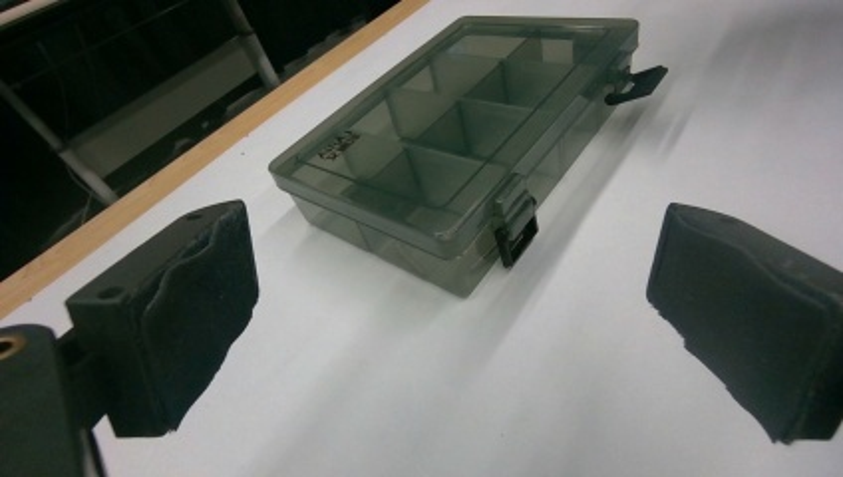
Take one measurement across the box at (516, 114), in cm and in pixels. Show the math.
Actual size ≈ 21.1 cm
Endpoints: (353, 242), (635, 23)
Size in the image = √((635 − 353)² + (242 − 23)²) = 357 px
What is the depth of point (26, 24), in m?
0.828
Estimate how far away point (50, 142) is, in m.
1.272
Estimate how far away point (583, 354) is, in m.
0.171
